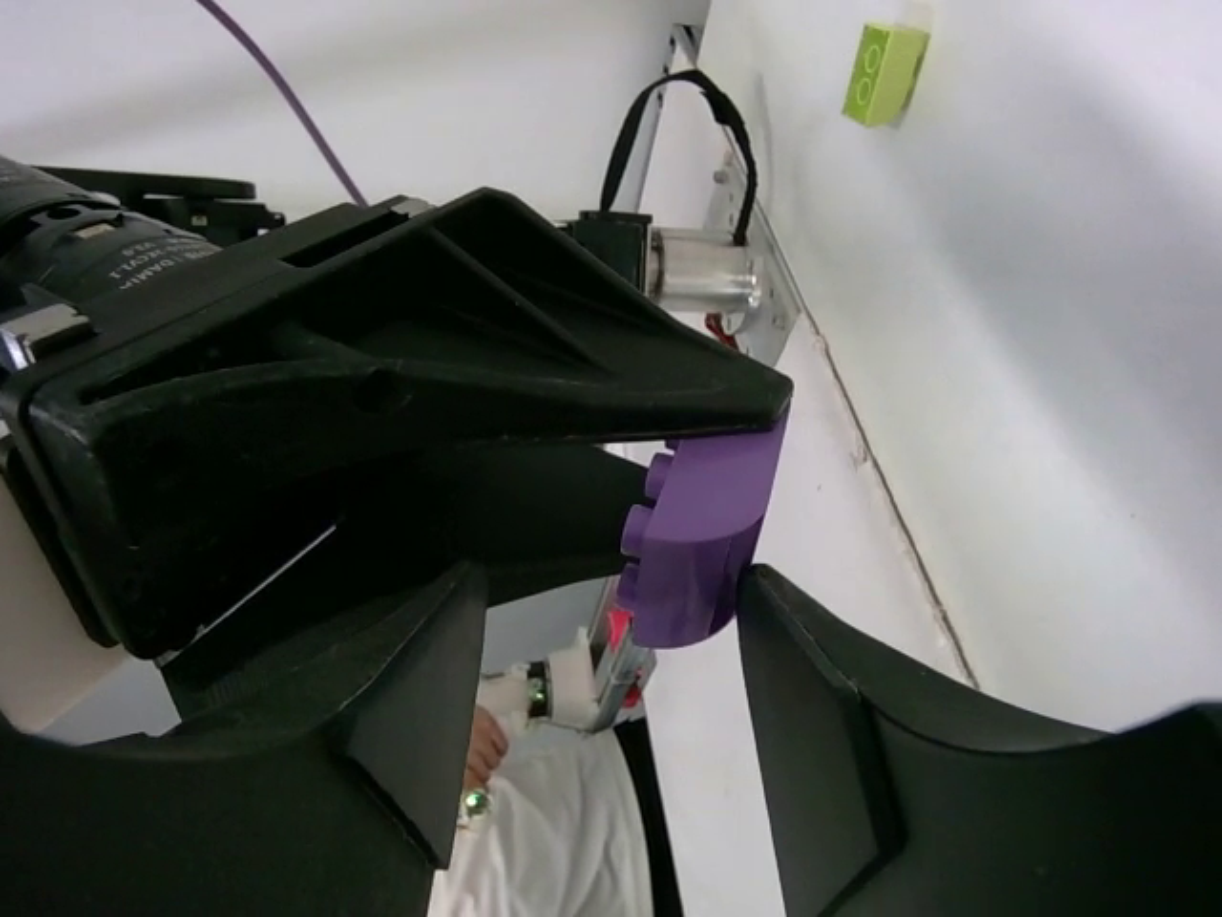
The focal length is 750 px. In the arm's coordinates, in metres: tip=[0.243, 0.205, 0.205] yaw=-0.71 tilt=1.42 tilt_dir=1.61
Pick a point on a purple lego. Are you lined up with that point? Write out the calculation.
Purple lego: at (690, 545)
Going straight down, the gripper lands at: (610, 577)
Offset right in the picture ≈ 0.019 m
Offset up in the picture ≈ 0.008 m
Picture right, in the arm's axes = (cos(yaw), sin(yaw)) = (cos(-0.71), sin(-0.71)) = (0.758, -0.652)
Picture up, in the arm's axes = (-sin(yaw), cos(yaw)) = (0.652, 0.758)
Move = offset right × picture right + offset up × picture up = 0.019 × (0.758, -0.652) + 0.008 × (0.652, 0.758) = (0.020, -0.006) m
New position = tip + move = (0.243, 0.205) + (0.020, -0.006) = (0.263, 0.199) m
Distance to move = √(0.020² + (-0.006)²) = 0.021 m
Lined up (within 0.02 m)? 0.021 ≥ 0.02, so no
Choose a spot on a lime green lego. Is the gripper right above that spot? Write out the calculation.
Lime green lego: at (888, 52)
Going straight down, the gripper lands at: (610, 577)
Offset right in the picture ≈ -0.206 m (measured in the arm's xy plane; from this camera angle, the point appears right of the landing spot)
Offset up in the picture ≈ 0.223 m
Picture right, in the arm's axes = (cos(yaw), sin(yaw)) = (cos(-0.71), sin(-0.71)) = (0.758, -0.652)
Picture up, in the arm's axes = (-sin(yaw), cos(yaw)) = (0.652, 0.758)
Move = offset right × picture right + offset up × picture up = -0.206 × (0.758, -0.652) + 0.223 × (0.652, 0.758) = (-0.011, 0.303) m
New position = tip + move = (0.243, 0.205) + (-0.011, 0.303) = (0.232, 0.508) m
Distance to move = √((-0.011)² + 0.303²) = 0.303 m
Lined up (within 0.02 m)? 0.303 ≥ 0.02, so no
